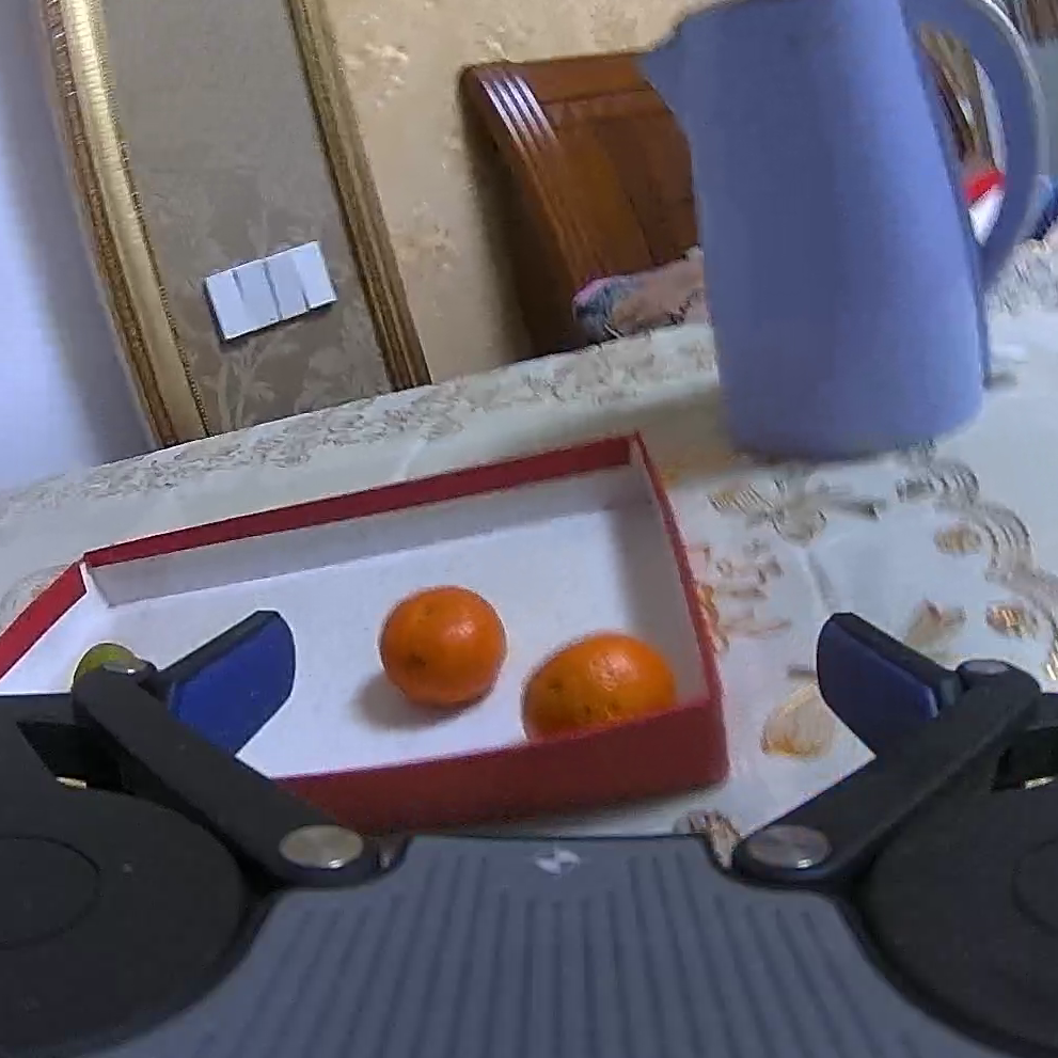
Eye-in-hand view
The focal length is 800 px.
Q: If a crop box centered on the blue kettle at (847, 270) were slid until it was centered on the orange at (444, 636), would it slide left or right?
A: left
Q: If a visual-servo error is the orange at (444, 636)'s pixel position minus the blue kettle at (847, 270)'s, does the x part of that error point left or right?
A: left
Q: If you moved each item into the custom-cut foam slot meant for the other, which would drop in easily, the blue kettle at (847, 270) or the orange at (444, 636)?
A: the orange
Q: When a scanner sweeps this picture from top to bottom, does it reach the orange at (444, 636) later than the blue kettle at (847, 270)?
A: yes
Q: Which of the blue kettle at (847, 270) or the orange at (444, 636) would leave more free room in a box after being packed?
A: the orange
